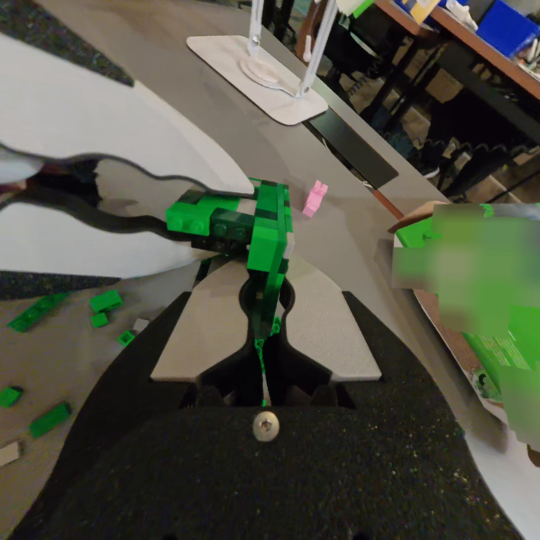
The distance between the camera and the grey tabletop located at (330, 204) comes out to thirty centimetres.
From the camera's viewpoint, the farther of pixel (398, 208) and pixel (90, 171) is pixel (398, 208).
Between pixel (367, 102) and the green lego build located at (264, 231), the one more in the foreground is the green lego build located at (264, 231).
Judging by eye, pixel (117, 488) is four centimetres from the camera.
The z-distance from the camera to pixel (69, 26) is twenty-nine centimetres.
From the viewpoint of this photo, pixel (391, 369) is seven centimetres away.
